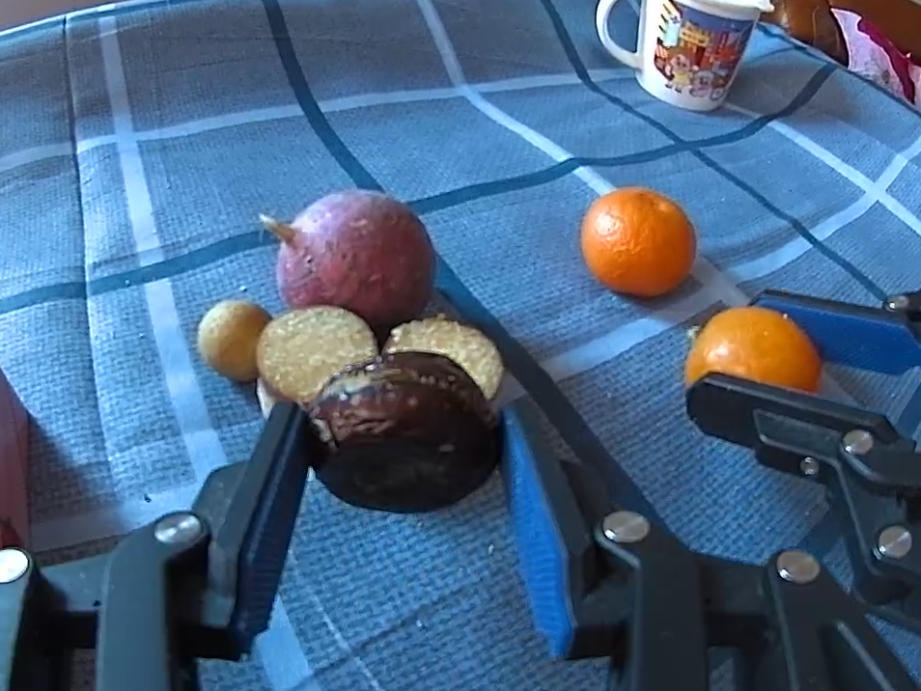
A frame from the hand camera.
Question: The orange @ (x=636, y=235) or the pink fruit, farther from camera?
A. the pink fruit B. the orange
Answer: B. the orange

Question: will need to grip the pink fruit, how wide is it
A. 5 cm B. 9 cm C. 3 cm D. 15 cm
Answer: A. 5 cm

